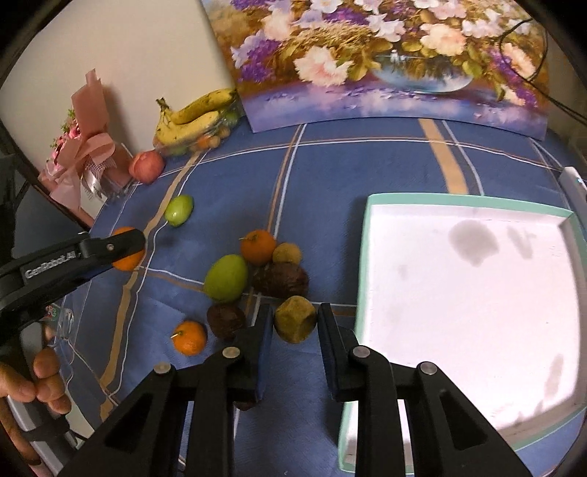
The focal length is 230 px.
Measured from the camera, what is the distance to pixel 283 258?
204 mm

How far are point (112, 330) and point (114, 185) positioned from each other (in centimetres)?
39.7

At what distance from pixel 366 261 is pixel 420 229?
72 mm

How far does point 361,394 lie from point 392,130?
32.8 centimetres

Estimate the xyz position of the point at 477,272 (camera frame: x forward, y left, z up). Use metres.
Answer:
(0.153, -0.168, -0.018)

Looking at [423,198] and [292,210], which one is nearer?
[423,198]

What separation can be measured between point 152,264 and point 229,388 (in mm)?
291

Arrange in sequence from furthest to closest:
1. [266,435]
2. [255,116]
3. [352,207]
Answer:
[255,116] > [352,207] > [266,435]

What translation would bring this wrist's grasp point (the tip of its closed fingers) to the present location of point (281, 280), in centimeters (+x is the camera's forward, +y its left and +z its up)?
(5.7, 1.0, 1.3)

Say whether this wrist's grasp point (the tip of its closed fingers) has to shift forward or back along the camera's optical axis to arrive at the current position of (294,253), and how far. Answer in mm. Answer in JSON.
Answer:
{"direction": "forward", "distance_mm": 77}

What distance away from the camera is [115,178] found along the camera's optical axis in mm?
424

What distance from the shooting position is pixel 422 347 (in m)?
0.145

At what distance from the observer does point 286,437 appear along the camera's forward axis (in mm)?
141

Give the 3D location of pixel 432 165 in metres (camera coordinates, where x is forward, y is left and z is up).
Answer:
(0.216, -0.167, 0.103)

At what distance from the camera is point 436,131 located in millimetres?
245

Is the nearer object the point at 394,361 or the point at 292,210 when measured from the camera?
the point at 394,361

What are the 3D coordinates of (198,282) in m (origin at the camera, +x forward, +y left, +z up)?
(0.243, 0.109, -0.036)

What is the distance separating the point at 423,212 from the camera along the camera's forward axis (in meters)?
0.191

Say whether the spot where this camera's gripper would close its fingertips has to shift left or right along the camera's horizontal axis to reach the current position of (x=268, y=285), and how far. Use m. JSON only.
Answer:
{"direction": "left", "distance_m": 0.022}

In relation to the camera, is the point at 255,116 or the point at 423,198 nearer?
the point at 423,198

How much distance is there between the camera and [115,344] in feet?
0.787

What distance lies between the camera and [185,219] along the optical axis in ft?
0.981

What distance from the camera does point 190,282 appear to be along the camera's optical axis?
0.811 feet

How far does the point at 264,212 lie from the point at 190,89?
1.280ft

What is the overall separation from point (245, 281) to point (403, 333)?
150 mm

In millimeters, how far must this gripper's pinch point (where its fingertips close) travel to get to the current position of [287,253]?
84

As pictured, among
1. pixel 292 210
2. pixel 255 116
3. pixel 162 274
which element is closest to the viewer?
pixel 292 210
